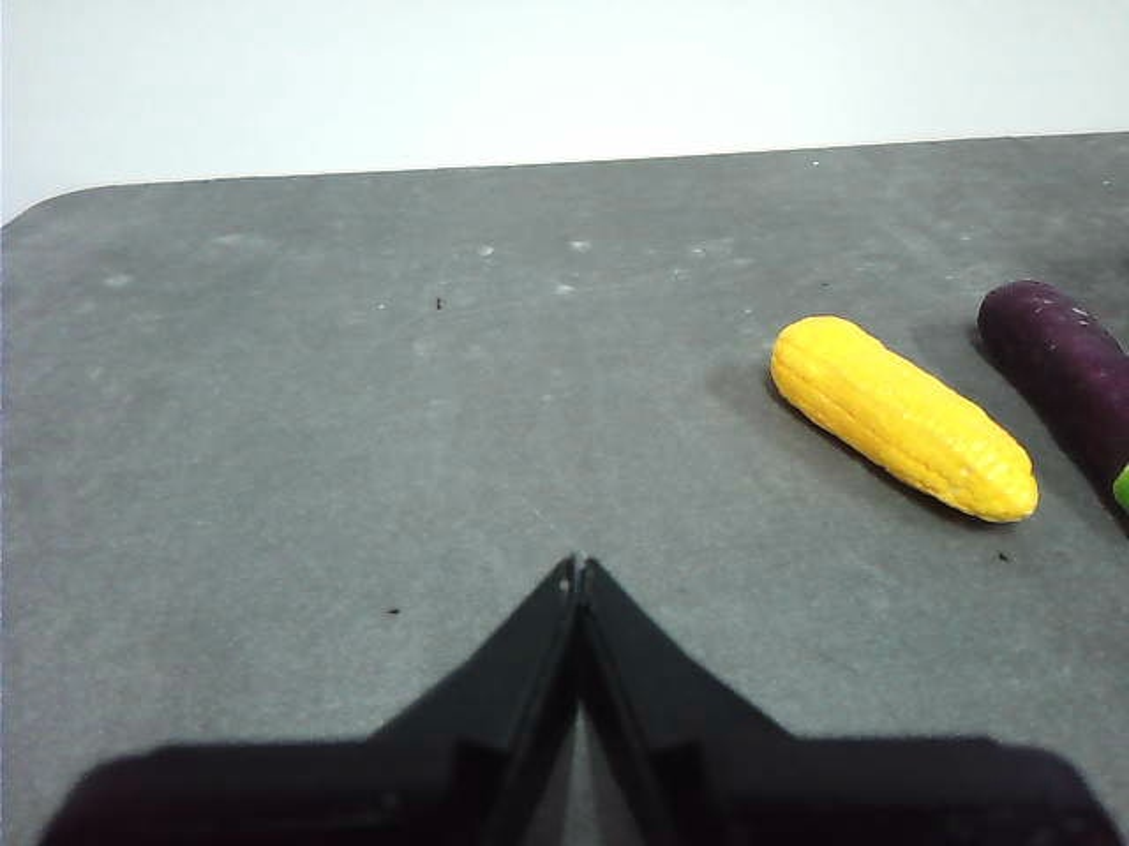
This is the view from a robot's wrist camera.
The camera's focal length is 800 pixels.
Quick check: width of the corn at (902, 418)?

roughly 46 millimeters

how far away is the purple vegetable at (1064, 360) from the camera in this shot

The camera is 351 millimeters from the purple vegetable at (1064, 360).

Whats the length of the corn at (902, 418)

About 129 millimeters, I think.

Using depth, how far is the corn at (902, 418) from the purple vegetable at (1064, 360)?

Close to 97 millimeters.

